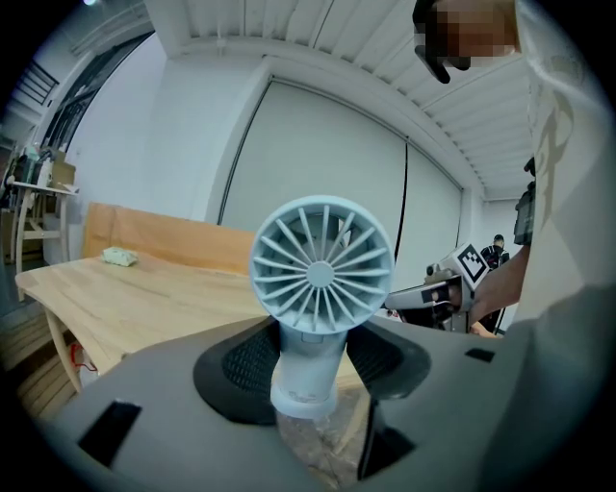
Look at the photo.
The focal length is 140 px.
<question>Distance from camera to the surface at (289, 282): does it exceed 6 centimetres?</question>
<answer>yes</answer>
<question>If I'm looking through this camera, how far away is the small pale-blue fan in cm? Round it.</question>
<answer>8</answer>
